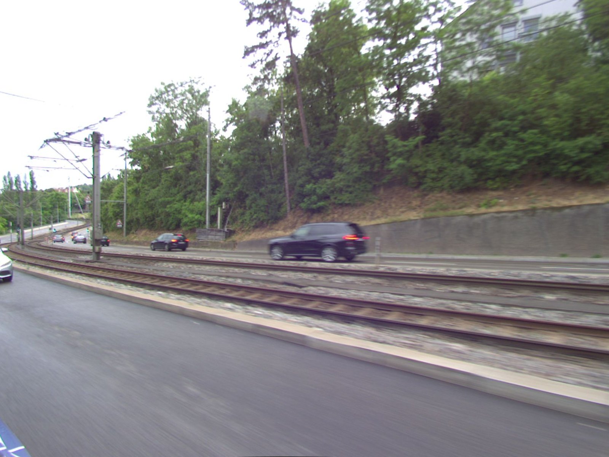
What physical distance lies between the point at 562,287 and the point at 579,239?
10.7 metres

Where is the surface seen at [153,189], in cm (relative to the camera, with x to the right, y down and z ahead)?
(-1826, -455, 4497)

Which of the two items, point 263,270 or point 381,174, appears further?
point 381,174

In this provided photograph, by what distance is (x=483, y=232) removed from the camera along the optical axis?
62.1 feet

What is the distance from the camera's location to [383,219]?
23.3m

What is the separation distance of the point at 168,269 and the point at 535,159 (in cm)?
1899

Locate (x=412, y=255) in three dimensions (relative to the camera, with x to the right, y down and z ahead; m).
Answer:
(5.70, 1.40, 20.36)

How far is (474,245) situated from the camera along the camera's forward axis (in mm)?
19113

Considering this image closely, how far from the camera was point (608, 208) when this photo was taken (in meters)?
16.4

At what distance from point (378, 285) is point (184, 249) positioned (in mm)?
23141

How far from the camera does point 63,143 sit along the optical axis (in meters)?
19.1

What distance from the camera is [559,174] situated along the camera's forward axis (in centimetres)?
1927

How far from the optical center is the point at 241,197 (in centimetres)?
3351

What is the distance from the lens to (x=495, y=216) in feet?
61.3

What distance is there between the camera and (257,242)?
28.5 m

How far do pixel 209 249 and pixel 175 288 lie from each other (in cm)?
2110

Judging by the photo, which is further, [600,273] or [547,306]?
[600,273]

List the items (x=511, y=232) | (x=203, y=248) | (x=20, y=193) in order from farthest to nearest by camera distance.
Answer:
(x=20, y=193)
(x=203, y=248)
(x=511, y=232)

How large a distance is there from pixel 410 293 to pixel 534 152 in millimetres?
15282

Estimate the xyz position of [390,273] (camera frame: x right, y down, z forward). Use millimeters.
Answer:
(2705, 1388, 12134)

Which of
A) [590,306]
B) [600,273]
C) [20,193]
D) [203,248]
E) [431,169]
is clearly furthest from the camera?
[20,193]

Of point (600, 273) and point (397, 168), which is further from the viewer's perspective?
point (397, 168)

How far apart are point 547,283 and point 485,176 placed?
44.2 feet
